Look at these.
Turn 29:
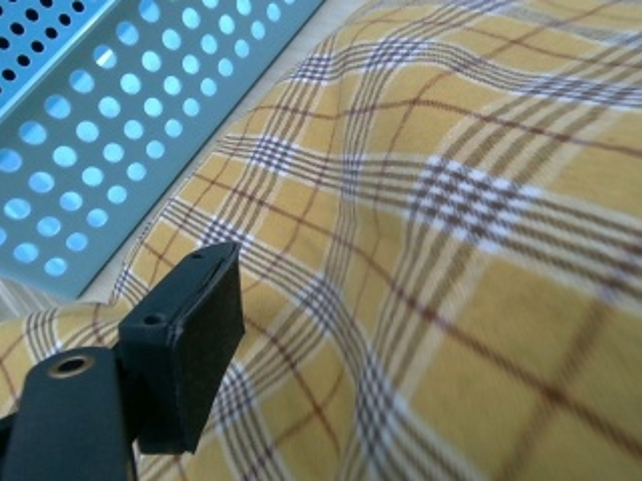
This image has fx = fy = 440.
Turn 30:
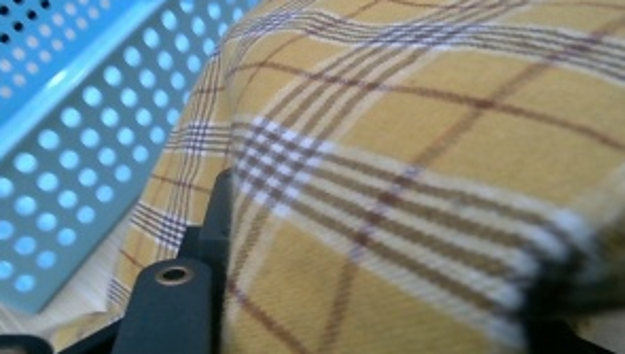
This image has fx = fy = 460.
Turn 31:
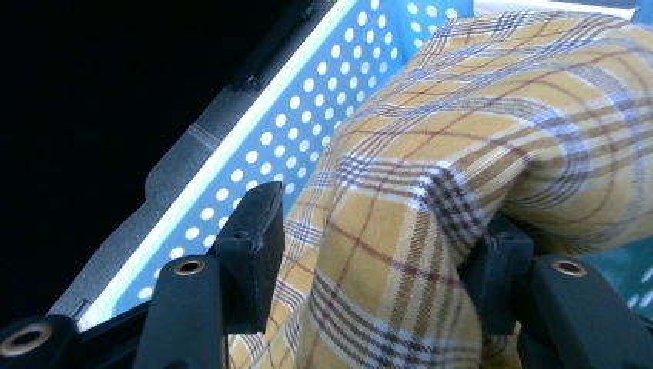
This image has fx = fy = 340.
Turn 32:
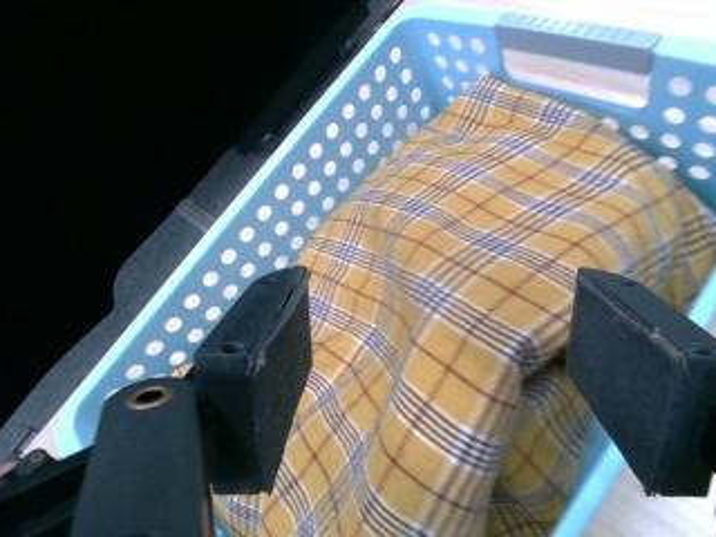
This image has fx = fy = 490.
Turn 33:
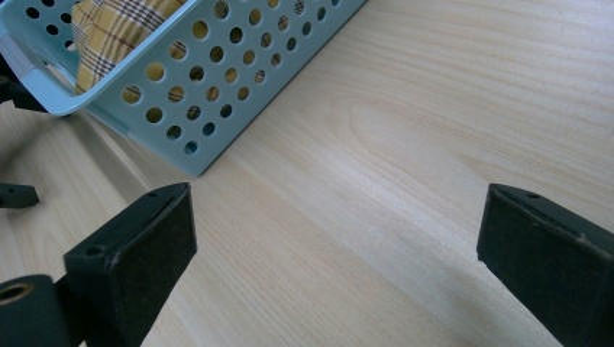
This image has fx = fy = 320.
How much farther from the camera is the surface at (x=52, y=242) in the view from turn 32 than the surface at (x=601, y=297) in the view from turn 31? 43.9 inches.
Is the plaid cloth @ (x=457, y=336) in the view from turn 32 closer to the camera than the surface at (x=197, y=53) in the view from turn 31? Yes.
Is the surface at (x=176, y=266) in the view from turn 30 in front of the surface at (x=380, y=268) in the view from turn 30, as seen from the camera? No.
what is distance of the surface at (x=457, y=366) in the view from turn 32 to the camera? 5.4 inches.
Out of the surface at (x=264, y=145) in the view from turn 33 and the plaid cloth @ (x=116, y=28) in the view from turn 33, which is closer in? The plaid cloth @ (x=116, y=28) in the view from turn 33.
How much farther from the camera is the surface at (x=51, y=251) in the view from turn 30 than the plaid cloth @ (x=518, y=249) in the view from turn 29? 6.9 inches.
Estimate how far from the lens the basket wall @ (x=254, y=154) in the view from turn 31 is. 8.6 inches.
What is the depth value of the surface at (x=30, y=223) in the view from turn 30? 8.3 inches.
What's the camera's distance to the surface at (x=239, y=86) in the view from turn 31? 52.6 inches.
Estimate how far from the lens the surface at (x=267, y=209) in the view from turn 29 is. 5.2 inches.
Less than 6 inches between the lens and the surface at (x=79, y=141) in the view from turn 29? No.
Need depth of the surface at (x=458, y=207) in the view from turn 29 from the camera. 2.3 inches.
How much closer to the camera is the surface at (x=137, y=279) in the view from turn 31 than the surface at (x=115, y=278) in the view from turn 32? 44.4 inches.
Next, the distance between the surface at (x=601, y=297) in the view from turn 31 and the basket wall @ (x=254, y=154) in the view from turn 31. 7.5 inches.
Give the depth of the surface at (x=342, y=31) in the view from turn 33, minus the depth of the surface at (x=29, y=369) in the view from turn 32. -41.6 inches.
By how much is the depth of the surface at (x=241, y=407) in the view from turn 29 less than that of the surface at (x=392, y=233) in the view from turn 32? 4.1 inches.
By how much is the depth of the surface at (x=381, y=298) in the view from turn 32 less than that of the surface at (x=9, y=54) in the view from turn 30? 5.5 inches.
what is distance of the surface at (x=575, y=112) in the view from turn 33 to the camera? 5.8 inches.
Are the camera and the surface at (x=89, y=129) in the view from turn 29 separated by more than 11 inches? No.
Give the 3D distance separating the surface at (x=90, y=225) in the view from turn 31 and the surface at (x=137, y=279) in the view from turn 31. 47.3 inches.
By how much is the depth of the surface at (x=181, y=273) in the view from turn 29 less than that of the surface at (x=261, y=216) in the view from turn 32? 7.2 inches.
